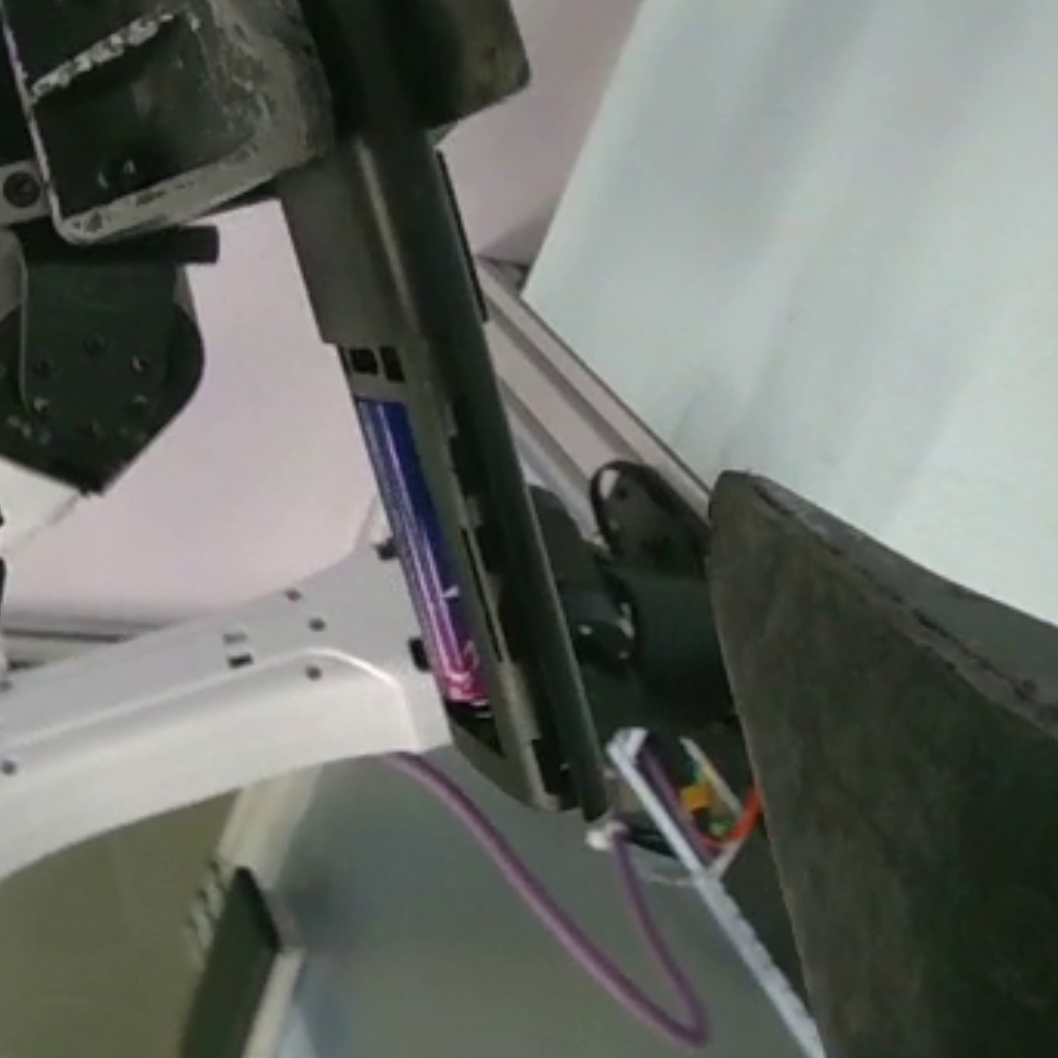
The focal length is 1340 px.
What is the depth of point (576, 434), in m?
0.667
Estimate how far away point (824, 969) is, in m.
0.112
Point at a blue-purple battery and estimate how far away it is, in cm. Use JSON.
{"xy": [378, 412], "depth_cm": 16.7}
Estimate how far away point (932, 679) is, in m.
0.091
